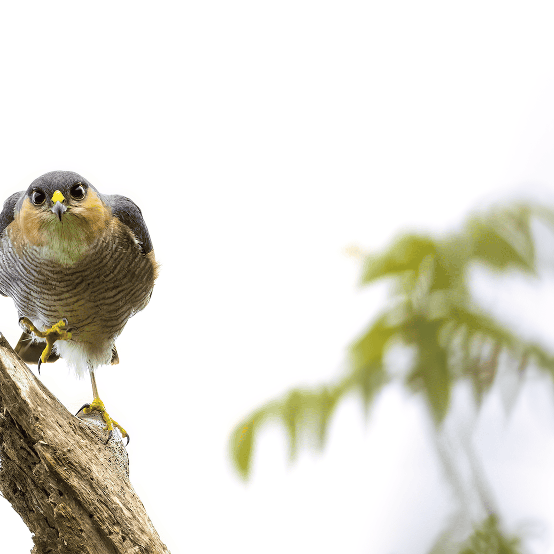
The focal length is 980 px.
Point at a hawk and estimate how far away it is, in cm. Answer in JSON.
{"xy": [72, 271], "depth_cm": 66.5}
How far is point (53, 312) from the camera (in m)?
0.693
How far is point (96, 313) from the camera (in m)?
0.698
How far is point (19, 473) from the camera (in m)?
0.608
